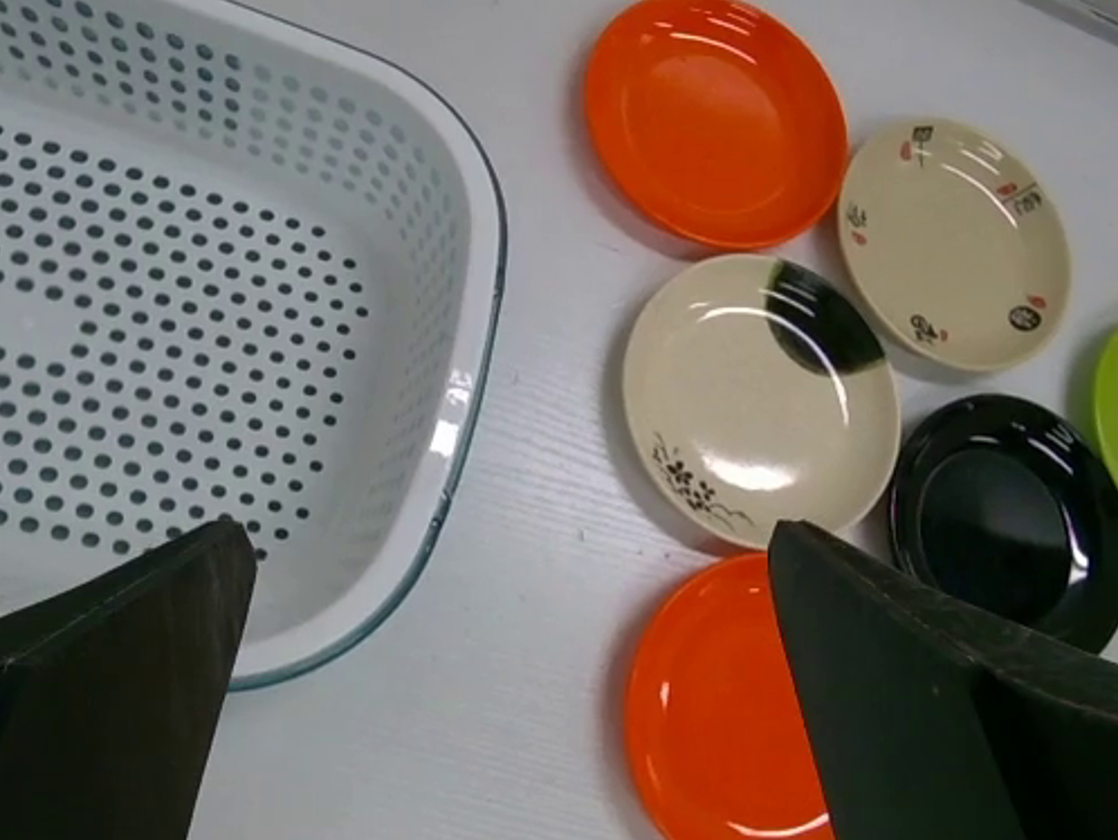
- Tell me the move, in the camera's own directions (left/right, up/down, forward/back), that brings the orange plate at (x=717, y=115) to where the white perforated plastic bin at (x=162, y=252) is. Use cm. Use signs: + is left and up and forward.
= [+26.3, -9.3, -8.6]
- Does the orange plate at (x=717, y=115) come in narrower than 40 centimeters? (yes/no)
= yes
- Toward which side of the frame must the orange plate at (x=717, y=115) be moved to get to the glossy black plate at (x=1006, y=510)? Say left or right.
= right
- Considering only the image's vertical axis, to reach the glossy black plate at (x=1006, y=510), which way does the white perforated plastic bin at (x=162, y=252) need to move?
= down
